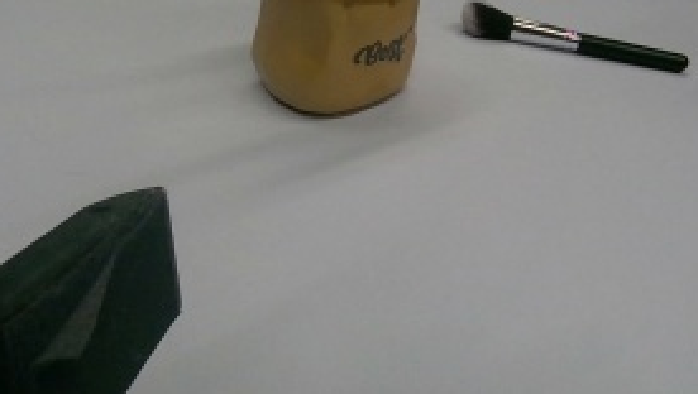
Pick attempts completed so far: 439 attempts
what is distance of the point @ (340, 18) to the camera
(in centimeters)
24.2 cm
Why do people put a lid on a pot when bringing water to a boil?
A lid traps heat, so the water boils faster.
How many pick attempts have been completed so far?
439 attempts
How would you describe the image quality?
Dim and slightly blurry
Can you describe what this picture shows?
A tan object with dark lettering and a black-handled brush lie on a pale surface, with a dark green angular shape at the lower left.
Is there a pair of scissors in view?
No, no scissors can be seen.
